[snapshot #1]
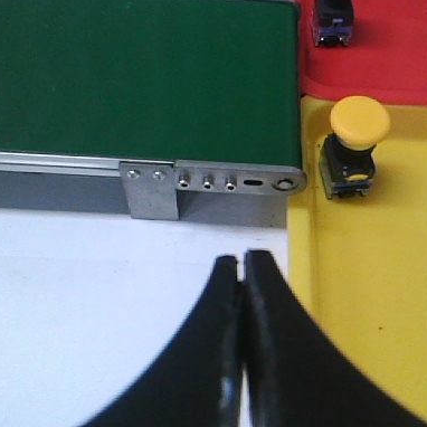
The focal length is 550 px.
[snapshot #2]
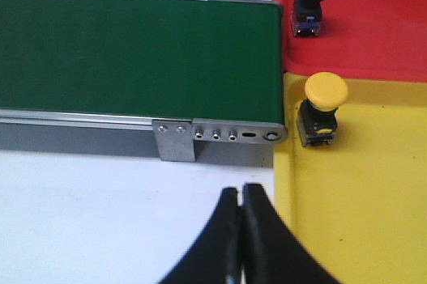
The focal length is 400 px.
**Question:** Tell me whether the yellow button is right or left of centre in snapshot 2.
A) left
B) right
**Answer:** B

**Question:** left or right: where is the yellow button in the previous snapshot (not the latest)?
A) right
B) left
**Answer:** A

